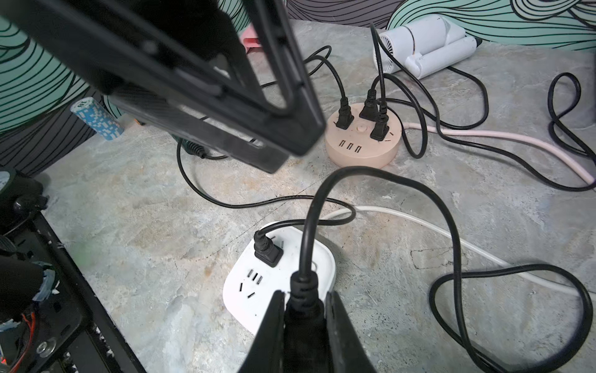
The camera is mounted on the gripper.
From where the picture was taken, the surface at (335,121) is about 32.1 cm away.
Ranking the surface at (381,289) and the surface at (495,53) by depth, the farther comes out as the surface at (495,53).
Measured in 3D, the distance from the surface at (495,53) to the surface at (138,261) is 68.6 cm.
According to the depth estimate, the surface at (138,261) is 27.4 cm from the camera.
